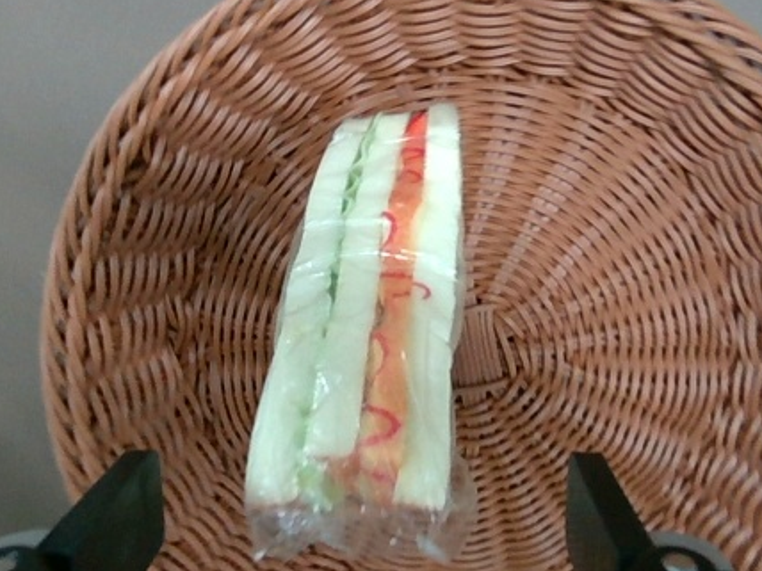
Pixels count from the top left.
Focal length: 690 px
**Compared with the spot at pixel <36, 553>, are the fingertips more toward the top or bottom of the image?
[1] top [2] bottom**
1

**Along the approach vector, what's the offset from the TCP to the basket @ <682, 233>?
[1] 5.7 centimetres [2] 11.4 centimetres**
2

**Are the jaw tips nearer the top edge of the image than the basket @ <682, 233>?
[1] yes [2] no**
2

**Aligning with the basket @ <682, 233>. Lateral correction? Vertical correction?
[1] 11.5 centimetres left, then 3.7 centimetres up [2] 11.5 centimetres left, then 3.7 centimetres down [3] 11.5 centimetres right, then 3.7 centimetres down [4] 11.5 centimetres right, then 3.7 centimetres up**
4

